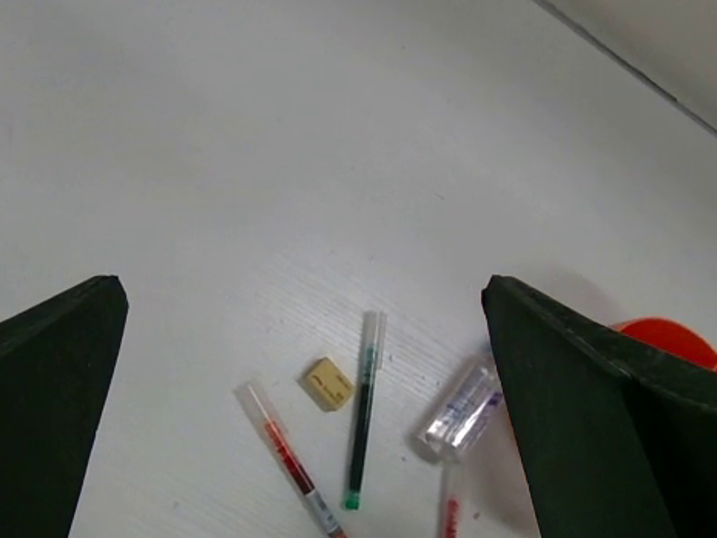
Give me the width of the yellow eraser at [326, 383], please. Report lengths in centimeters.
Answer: 3.4
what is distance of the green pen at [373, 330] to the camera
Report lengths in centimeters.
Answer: 45.9
